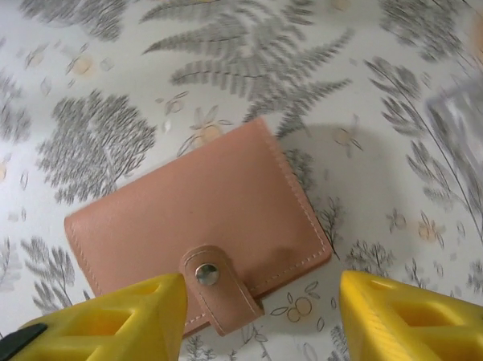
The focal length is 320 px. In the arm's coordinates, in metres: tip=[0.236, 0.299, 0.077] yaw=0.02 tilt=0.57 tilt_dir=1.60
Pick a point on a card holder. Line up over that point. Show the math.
Card holder: at (223, 217)
Spot straight below the gripper: (263, 262)
Gap right in the image ≈ -0.017 m
Gap up in the image ≈ 0.019 m
Image right, in the arm's axes = (cos(yaw), sin(yaw)) = (cos(0.02), sin(0.02)) = (1.000, 0.020)
Image up, in the arm's axes = (-sin(yaw), cos(yaw)) = (-0.020, 1.000)
Move = gap right · image right + gap up · image up = -0.017 · (1.000, 0.020) + 0.019 · (-0.020, 1.000) = (-0.017, 0.019) m
Goal = tip + move = (0.236, 0.299) + (-0.017, 0.019) = (0.219, 0.318) m
Length of the move = √((-0.017)² + 0.019²) = 0.025 m
Already lined up (within 0.02 m)? 0.025 ≥ 0.02, so no
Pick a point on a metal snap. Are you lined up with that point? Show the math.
Metal snap: at (207, 273)
Spot straight below the gripper: (263, 262)
Gap right in the image ≈ -0.023 m
Gap up in the image ≈ -0.003 m
Image right, in the arm's axes = (cos(yaw), sin(yaw)) = (cos(0.02), sin(0.02)) = (1.000, 0.020)
Image up, in the arm's axes = (-sin(yaw), cos(yaw)) = (-0.020, 1.000)
Move = gap right · image right + gap up · image up = -0.023 · (1.000, 0.020) + (-0.003) · (-0.020, 1.000) = (-0.023, -0.003) m
Goal = tip + move = (0.236, 0.299) + (-0.023, -0.003) = (0.213, 0.296) m
Length of the move = √((-0.023)² + (-0.003)²) = 0.023 m
Lined up (within 0.02 m)? 0.023 ≥ 0.02, so no
